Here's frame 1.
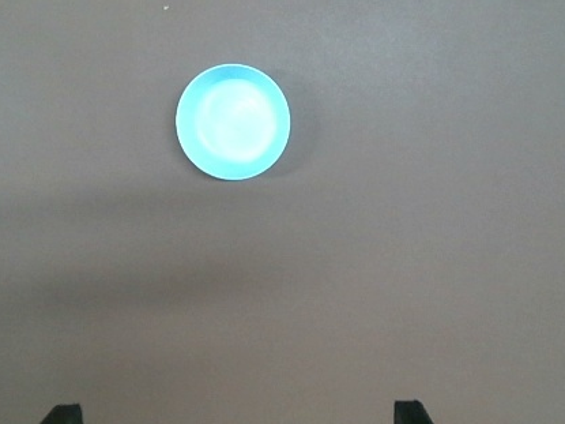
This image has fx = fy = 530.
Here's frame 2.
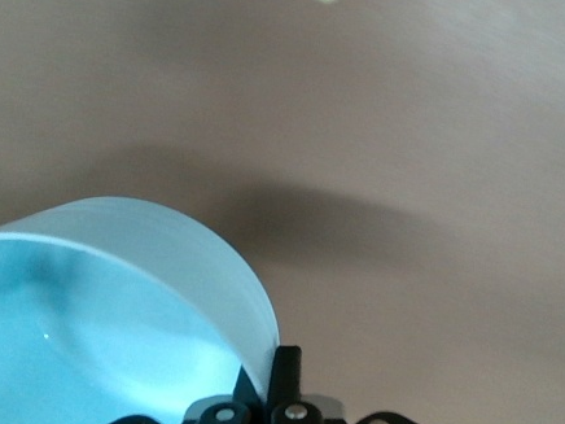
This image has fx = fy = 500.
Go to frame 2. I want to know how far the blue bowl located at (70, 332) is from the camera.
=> 179 millimeters.
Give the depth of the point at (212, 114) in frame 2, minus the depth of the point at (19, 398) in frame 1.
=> -440 millimeters.
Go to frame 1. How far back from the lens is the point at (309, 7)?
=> 566 millimeters.
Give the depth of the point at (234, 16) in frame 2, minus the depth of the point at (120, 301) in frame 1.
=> -435 millimeters.
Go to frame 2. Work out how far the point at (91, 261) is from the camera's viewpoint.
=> 174 millimeters.
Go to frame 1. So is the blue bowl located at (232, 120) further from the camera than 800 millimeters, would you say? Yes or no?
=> No.
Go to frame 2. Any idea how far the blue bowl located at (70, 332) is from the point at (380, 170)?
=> 130 millimeters.
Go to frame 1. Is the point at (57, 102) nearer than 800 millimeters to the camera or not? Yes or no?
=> Yes.
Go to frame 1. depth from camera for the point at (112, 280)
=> 619 millimeters.
